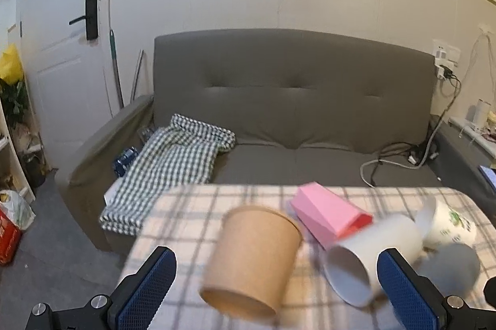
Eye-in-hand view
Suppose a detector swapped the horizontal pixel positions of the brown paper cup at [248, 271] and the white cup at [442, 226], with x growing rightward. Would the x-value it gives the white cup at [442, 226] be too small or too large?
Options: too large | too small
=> too small
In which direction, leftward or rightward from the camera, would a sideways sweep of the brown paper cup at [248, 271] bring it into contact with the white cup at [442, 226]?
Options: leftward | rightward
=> rightward
